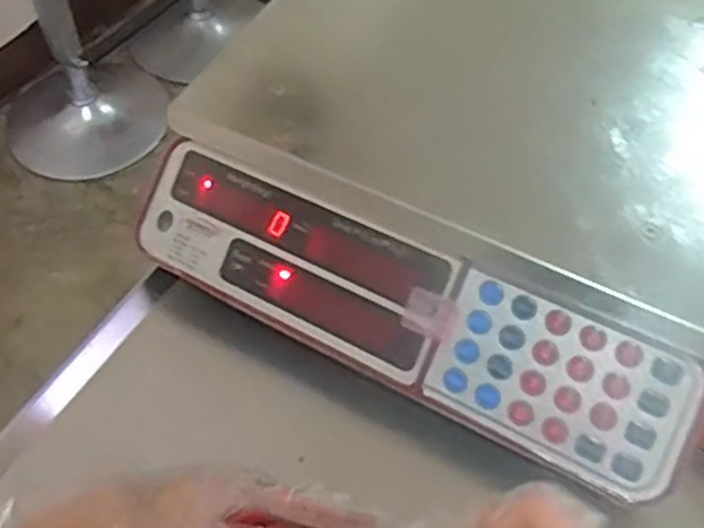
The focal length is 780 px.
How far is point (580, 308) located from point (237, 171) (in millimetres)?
219

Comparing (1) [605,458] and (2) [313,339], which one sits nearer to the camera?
(1) [605,458]

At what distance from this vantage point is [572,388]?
1.491 feet

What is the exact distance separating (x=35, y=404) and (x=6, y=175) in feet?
4.12

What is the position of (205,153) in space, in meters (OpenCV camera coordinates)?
(-0.099, -0.075, 0.508)

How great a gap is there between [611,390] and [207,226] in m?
0.26

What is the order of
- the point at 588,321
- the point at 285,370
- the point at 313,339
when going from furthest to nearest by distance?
the point at 285,370 > the point at 313,339 > the point at 588,321

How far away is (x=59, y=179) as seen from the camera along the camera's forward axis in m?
1.59

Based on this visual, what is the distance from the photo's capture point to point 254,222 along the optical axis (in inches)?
19.87

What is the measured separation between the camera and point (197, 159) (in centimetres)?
51.1

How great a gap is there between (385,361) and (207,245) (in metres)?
0.14

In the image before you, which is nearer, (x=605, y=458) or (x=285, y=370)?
(x=605, y=458)

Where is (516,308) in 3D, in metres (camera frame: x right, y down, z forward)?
(0.089, 0.021, 0.460)

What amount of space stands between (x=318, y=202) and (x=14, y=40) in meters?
1.43

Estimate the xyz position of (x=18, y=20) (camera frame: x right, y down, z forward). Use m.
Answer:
(-0.718, -0.519, 1.550)

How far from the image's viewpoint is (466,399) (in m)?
0.47

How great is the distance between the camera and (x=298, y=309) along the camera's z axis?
19.82 inches

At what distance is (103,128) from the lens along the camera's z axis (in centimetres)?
162.1

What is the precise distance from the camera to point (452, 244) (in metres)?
0.46

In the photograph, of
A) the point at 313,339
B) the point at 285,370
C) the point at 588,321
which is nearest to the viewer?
the point at 588,321

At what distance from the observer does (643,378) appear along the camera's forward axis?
0.45 m

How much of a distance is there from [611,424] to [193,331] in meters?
0.28

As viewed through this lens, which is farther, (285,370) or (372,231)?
(285,370)
